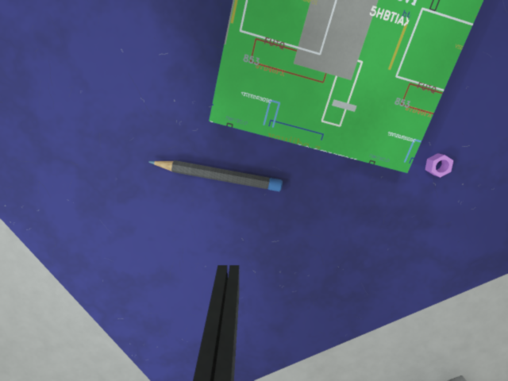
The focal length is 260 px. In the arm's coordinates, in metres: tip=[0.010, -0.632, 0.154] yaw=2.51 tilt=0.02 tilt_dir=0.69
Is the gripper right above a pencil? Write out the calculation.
Pencil: at (221, 175)
Spot straight below the gripper: (238, 204)
Offset right in the image ≈ -0.014 m
Offset up in the image ≈ 0.029 m
Image right, in the arm's axes = (cos(yaw), sin(yaw)) = (cos(2.51), sin(2.51)) = (-0.807, 0.590)
Image up, in the arm's axes = (-sin(yaw), cos(yaw)) = (-0.590, -0.807)
Move = offset right × image right + offset up × image up = -0.014 × (-0.807, 0.590) + 0.029 × (-0.590, -0.807) = (-0.006, -0.032) m
Goal = tip + move = (0.010, -0.632) + (-0.006, -0.032) = (0.004, -0.664) m
Distance to move = √((-0.006)² + (-0.032)²) = 0.033 m
Lined up (within 0.02 m)? 0.033 ≥ 0.02, so no
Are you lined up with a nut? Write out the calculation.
Nut: at (444, 167)
Spot straight below the gripper: (238, 204)
Offset right in the image ≈ 0.171 m
Offset up in the image ≈ 0.036 m
Image right, in the arm's axes = (cos(yaw), sin(yaw)) = (cos(2.51), sin(2.51)) = (-0.807, 0.590)
Image up, in the arm's axes = (-sin(yaw), cos(yaw)) = (-0.590, -0.807)
Move = offset right × image right + offset up × image up = 0.171 × (-0.807, 0.590) + 0.036 × (-0.590, -0.807) = (-0.159, 0.072) m
Goal = tip + move = (0.010, -0.632) + (-0.159, 0.072) = (-0.149, -0.560) m
Distance to move = √((-0.159)² + 0.072²) = 0.175 m
Lined up (within 0.02 m)? 0.175 ≥ 0.02, so no
